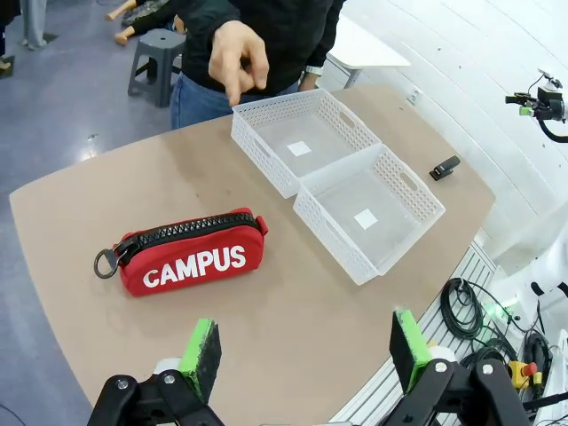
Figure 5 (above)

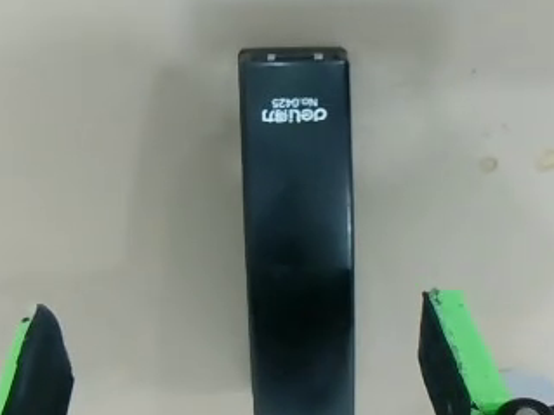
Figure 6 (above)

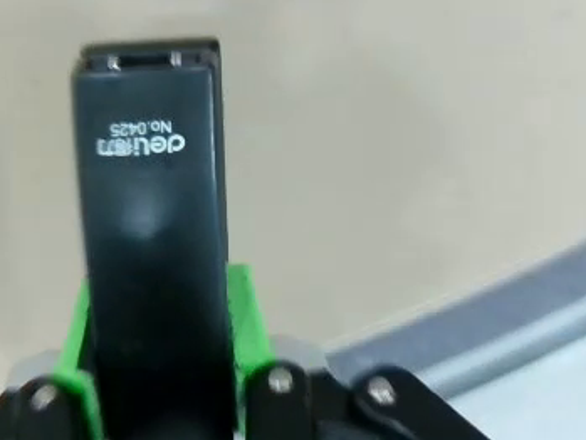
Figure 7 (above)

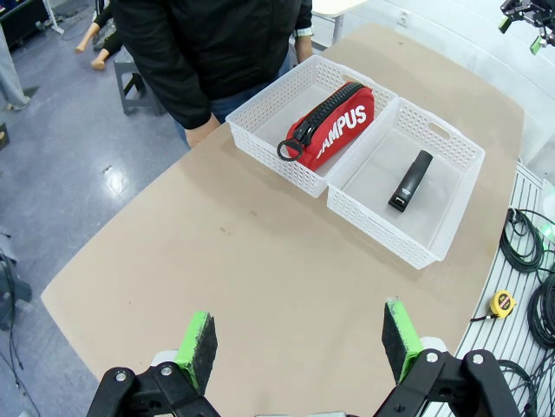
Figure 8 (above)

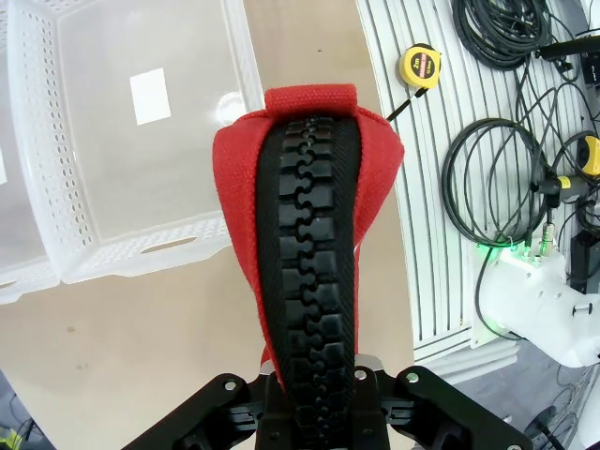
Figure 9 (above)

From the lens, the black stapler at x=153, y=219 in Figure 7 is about 0.107 m away.
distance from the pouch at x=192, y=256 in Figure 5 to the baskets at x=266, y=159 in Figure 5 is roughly 0.252 m
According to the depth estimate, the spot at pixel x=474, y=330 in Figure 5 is 0.742 m from the camera.
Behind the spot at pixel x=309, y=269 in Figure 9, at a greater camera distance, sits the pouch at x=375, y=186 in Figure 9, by 0.022 m.
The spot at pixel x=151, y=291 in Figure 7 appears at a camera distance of 0.110 m.
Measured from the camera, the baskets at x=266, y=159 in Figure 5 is 0.596 m away.
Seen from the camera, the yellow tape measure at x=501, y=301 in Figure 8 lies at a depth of 0.548 m.
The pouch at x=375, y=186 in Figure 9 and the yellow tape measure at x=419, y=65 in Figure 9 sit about 0.409 m from each other.
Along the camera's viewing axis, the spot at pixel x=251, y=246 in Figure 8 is 0.493 m out.
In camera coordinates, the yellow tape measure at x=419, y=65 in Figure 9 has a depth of 0.416 m.
